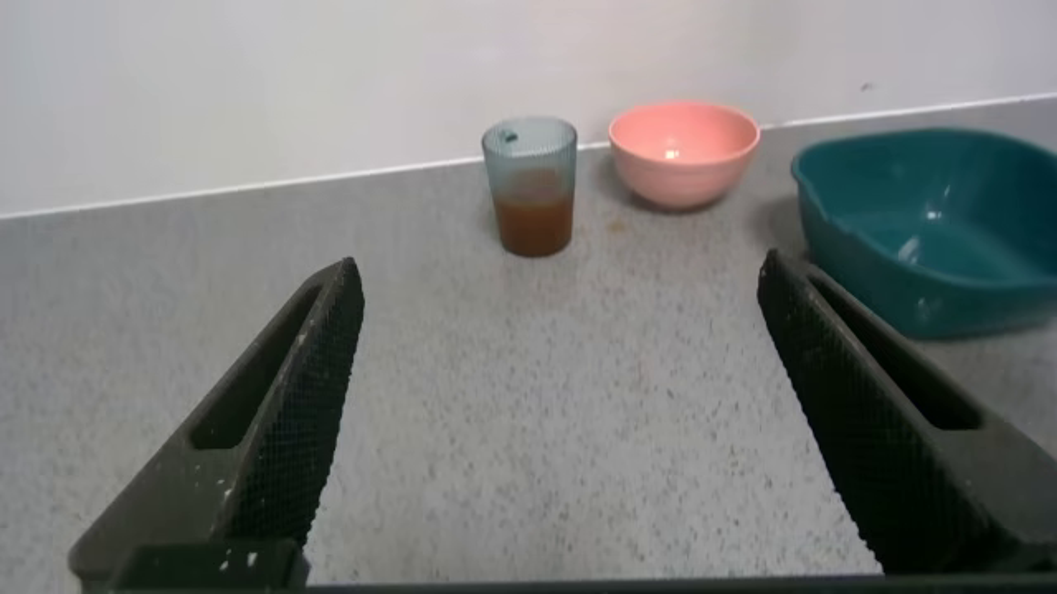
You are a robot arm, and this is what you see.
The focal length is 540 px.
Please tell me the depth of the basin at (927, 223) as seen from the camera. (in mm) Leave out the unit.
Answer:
491
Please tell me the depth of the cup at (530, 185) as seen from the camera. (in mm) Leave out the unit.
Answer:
455
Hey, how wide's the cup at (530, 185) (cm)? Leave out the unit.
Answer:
7.3
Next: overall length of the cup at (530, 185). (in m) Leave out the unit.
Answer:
0.130
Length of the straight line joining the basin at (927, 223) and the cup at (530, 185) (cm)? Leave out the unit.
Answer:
37.2
